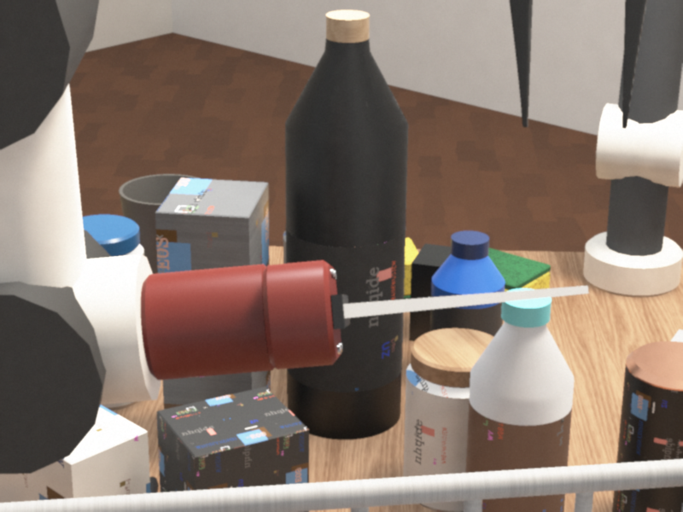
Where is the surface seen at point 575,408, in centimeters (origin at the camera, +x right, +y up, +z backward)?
(18.3, -11.9, -112.5)

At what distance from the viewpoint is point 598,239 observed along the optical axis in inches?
53.68

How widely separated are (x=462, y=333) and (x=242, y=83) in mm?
3568

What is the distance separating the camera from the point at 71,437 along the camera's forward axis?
0.728 m

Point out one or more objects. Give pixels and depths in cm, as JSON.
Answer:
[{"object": "bottle", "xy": [350, 228], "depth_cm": 101.2}]

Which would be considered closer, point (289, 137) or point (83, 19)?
point (83, 19)

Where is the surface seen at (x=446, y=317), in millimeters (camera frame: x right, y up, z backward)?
(83, -48, -1134)

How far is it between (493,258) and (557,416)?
436 millimetres

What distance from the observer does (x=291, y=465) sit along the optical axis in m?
0.902

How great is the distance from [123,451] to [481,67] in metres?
3.408

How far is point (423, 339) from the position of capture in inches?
38.53

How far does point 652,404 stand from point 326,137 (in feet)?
0.927

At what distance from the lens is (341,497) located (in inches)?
24.00

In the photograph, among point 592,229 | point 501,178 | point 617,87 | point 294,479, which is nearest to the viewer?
point 294,479

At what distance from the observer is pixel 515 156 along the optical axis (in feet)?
12.572

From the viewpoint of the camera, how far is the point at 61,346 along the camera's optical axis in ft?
2.324

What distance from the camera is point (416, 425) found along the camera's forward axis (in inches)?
38.06

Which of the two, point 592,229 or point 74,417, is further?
point 592,229
